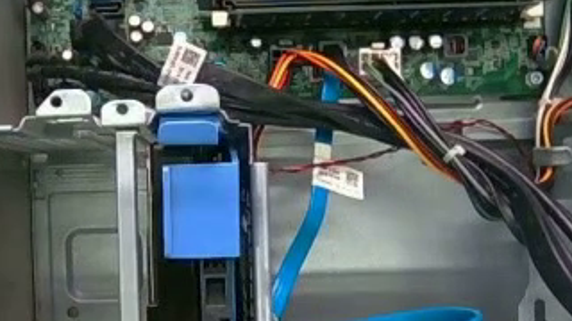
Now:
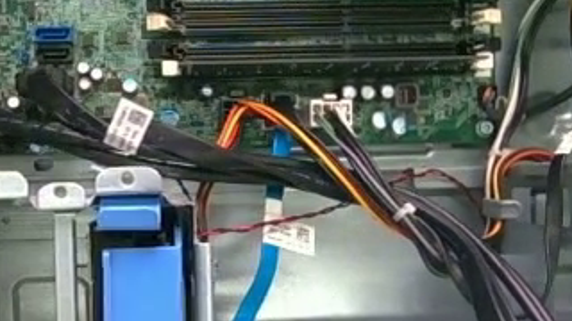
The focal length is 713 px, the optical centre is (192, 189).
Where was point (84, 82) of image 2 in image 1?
[136, 35]
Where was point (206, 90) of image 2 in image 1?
[255, 41]
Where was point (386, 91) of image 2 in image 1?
[435, 41]
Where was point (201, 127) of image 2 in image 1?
[250, 78]
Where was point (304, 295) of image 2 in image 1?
[351, 247]
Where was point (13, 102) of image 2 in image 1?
[67, 55]
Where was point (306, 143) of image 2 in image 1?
[355, 87]
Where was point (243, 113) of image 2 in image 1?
[292, 60]
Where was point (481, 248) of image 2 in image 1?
[532, 188]
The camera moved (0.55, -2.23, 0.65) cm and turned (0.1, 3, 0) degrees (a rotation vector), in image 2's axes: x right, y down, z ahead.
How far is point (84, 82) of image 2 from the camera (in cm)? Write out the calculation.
In image 1: (136, 35)
Lens distortion: small
Corrected for the turn = (136, 35) rotated by (-0.1, -3, 0) degrees = (98, 35)
Disparity in y = 35 - 82 = -47 px
Pixels from centre = 35 - 189 = -154 px
Depth = (focal length * move down - pixels from centre * move ahead) / disparity = (713 * (-2.23) - (-154) * 0.65) / (-47) = (-1589.99 - (-100.1)) / (-47) = -1489.89 / (-47) = 31.7 cm
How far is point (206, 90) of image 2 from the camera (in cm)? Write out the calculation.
In image 1: (255, 41)
Lens distortion: small
Corrected for the turn = (255, 41) rotated by (-0.1, -3, 0) degrees = (217, 43)
Disparity in y = 43 - 90 = -47 px
Pixels from centre = 43 - 189 = -146 px
Depth = (focal length * move down - pixels from centre * move ahead) / disparity = (713 * (-2.23) - (-146) * 0.65) / (-47) = (-1589.99 - (-94.9)) / (-47) = -1495.09 / (-47) = 31.8 cm
